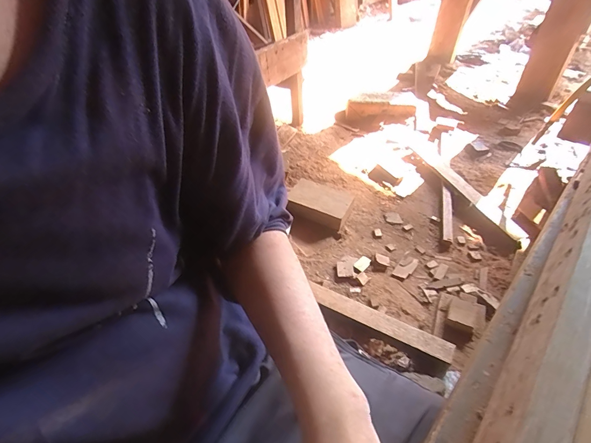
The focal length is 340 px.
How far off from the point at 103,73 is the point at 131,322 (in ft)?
0.659

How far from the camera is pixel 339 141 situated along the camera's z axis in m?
1.294

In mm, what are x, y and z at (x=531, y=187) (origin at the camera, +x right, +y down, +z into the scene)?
(708, -102, 1007)

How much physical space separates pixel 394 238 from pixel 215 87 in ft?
2.514

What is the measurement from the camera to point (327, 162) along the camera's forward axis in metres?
1.147

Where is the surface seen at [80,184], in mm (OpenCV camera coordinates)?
(-115, -20, 180)

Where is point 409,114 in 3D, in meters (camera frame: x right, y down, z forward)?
(0.458, -0.428, 1.346)

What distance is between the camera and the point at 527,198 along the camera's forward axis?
0.964 metres

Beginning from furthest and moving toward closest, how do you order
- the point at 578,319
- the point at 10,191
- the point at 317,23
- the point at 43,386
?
1. the point at 317,23
2. the point at 578,319
3. the point at 43,386
4. the point at 10,191

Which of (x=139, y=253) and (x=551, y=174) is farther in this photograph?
(x=551, y=174)

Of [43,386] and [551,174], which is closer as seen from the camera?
[43,386]

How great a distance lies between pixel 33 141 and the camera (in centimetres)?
16.2

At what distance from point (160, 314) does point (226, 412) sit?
0.499 feet

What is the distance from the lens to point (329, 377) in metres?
0.268

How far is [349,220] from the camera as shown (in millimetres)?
958

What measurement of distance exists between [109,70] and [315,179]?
35.22 inches

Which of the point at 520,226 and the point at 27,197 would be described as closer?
the point at 27,197

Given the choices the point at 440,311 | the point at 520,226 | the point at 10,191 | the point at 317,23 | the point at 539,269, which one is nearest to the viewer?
the point at 10,191

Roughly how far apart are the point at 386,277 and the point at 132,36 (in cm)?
74.5

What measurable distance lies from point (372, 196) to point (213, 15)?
871 millimetres

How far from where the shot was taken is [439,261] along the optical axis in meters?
0.838

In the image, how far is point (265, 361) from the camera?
0.411 meters

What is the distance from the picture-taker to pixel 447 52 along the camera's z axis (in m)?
1.857
